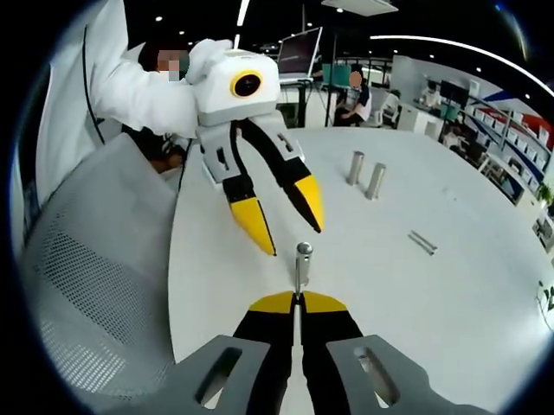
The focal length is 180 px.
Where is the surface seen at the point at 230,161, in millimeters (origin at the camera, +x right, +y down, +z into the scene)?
(-47, -41, 141)

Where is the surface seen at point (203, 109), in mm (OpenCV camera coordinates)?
(-69, -85, 123)

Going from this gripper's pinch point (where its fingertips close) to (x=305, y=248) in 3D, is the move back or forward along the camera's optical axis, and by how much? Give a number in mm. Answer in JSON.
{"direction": "forward", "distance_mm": 21}

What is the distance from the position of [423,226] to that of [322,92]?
200.7 cm

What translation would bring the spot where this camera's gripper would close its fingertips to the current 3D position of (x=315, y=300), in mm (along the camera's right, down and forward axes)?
(12, -10, -28)

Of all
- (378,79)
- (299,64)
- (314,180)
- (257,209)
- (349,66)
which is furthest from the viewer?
(378,79)

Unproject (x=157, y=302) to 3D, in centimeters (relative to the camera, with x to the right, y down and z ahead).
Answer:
(-17.4, 12.1, 17.8)

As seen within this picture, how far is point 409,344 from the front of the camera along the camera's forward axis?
0.12m

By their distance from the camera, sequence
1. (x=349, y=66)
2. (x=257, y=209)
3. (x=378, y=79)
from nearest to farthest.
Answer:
1. (x=257, y=209)
2. (x=349, y=66)
3. (x=378, y=79)

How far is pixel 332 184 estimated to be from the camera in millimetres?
330

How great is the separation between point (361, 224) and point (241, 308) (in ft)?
0.64

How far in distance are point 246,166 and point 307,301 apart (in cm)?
33.5

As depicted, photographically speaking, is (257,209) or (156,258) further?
(156,258)

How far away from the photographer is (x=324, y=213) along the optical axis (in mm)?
273

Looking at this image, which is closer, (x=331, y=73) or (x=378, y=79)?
(x=331, y=73)

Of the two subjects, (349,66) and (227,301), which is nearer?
(227,301)

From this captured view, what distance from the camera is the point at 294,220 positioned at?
261mm

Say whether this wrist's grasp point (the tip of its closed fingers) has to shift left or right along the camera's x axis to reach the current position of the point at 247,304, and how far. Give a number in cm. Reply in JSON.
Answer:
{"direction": "left", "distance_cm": 4.6}

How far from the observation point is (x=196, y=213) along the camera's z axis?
0.27m

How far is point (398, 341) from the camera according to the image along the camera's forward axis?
0.13 m

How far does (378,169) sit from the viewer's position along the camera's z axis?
0.26 meters

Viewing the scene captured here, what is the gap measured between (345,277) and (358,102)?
226.0 centimetres

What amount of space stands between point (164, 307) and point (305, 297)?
0.688 feet

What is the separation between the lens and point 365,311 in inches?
6.28

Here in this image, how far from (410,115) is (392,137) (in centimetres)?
262.4

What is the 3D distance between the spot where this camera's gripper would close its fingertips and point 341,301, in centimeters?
7.6

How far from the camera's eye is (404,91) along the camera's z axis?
335.0 centimetres
